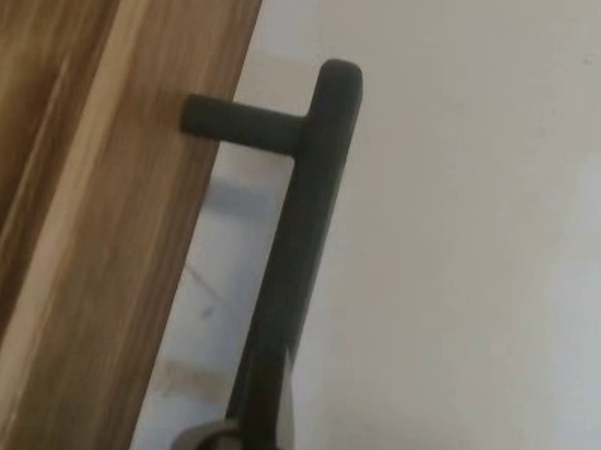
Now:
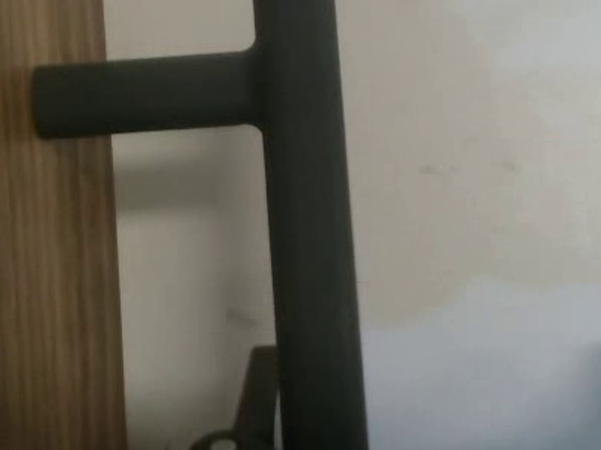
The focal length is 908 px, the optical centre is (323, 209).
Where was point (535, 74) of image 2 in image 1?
out of view
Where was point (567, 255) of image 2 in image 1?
out of view
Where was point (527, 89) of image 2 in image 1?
out of view
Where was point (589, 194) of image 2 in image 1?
out of view
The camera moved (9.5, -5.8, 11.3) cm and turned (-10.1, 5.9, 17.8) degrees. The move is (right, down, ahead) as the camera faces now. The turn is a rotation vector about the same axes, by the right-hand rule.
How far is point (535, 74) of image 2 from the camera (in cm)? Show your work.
Match in image 1: out of view, so can't triangulate
Estimated depth ≈ 23.5 cm
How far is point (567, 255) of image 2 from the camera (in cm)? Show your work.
Match in image 1: out of view, so can't triangulate
Estimated depth ≈ 23.1 cm
